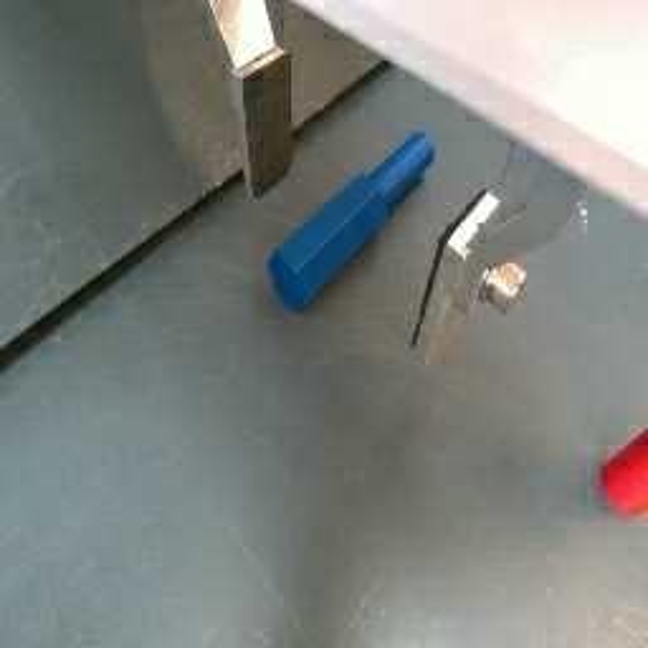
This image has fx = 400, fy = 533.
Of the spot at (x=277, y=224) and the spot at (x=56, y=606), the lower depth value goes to the spot at (x=56, y=606).
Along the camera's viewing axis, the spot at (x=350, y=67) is 24.0 cm out.
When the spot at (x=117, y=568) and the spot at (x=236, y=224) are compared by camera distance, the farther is the spot at (x=236, y=224).
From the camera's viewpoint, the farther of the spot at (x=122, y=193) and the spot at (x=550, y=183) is the spot at (x=122, y=193).
